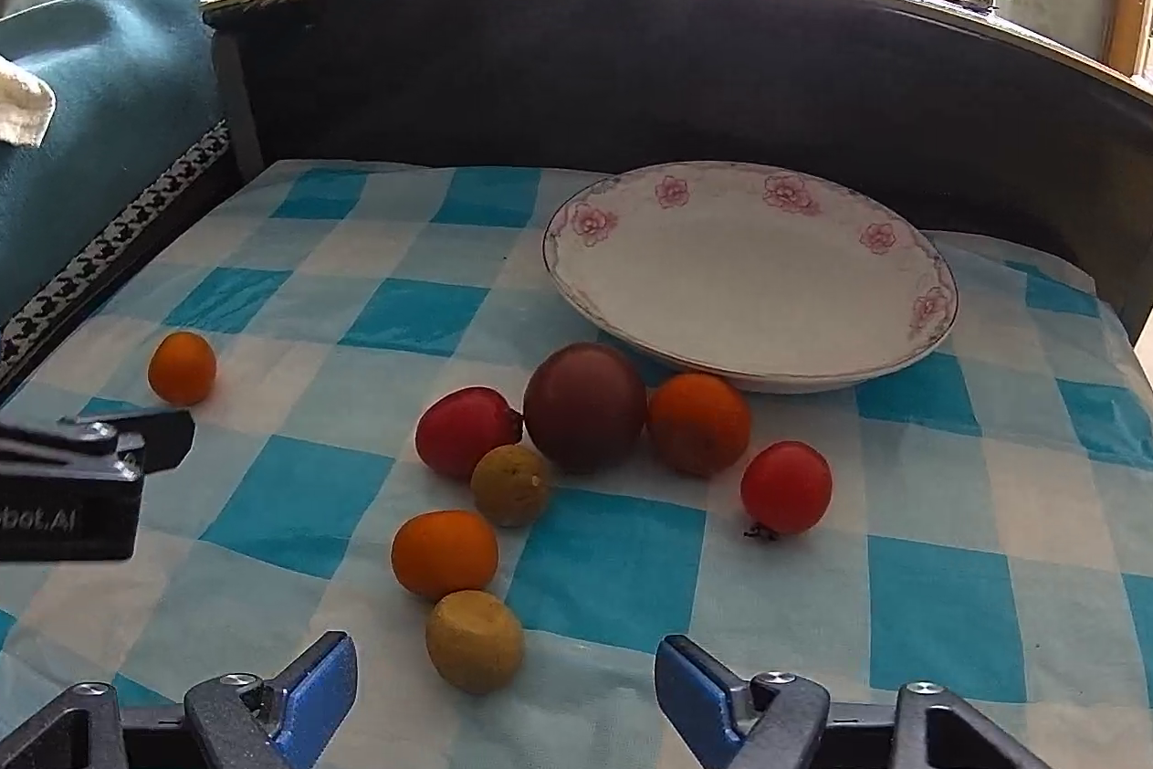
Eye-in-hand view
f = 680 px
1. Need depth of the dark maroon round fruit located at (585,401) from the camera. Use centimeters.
Around 21 cm.
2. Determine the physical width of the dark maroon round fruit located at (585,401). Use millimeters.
40 mm wide.
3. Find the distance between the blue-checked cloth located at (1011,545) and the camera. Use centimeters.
It's roughly 19 cm from the lens.
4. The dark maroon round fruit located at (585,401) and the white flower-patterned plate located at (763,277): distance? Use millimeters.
About 139 mm.
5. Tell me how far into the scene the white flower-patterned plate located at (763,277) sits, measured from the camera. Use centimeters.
Maybe 29 cm.
